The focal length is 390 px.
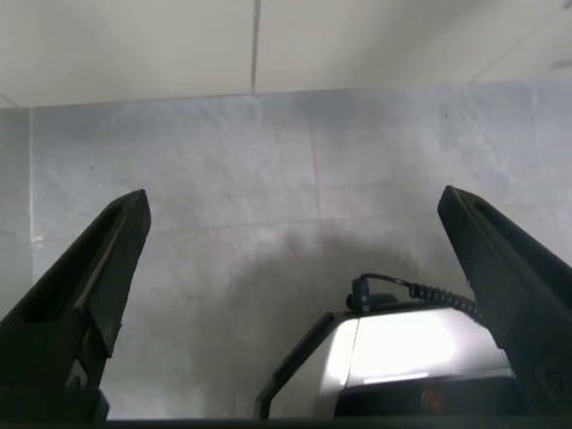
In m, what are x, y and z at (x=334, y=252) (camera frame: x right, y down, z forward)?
(0.094, 0.073, 0.772)

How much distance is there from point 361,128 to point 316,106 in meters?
0.103

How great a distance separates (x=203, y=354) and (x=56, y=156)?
0.472m

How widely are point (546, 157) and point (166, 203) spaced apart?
80.2 cm

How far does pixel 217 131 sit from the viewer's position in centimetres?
78.0

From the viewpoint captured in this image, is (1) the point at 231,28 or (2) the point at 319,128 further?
(2) the point at 319,128

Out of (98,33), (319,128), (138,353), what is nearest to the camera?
(98,33)

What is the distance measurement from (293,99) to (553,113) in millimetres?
576

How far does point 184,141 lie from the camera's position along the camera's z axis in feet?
2.526

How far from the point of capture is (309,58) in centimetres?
59.3

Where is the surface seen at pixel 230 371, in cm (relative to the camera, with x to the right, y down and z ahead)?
(-10.3, 29.1, 71.8)

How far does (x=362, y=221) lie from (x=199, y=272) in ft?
1.099

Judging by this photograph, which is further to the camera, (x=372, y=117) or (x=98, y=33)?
(x=372, y=117)

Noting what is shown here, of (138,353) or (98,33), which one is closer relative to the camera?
(98,33)

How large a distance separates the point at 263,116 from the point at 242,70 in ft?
0.657

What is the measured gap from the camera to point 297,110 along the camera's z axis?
80.6 cm

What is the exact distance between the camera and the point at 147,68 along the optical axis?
557 millimetres

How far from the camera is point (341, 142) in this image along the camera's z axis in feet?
2.648

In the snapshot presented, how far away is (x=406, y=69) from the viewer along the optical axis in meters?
0.665

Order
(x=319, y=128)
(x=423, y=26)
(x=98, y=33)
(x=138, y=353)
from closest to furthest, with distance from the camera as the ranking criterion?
(x=98, y=33) < (x=423, y=26) < (x=138, y=353) < (x=319, y=128)

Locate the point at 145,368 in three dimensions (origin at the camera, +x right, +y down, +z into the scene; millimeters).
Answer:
(-258, 284, 703)

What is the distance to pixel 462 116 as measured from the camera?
84.6cm

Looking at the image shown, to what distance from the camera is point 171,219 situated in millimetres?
747
